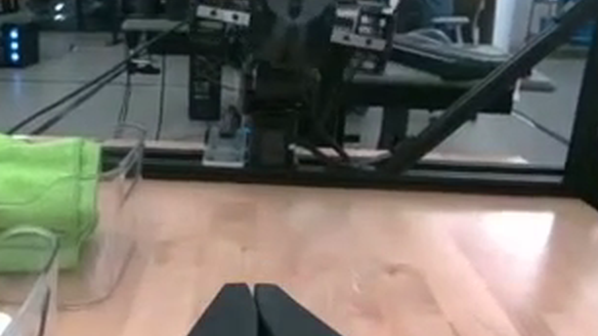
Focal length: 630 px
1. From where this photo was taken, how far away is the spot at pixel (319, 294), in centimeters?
50.7
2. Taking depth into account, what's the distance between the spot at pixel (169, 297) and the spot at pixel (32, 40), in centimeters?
485.3
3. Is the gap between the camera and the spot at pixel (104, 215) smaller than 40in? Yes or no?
yes
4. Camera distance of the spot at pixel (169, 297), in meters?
0.480
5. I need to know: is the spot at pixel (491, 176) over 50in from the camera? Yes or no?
no
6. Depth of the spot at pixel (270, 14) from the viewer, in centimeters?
55.4
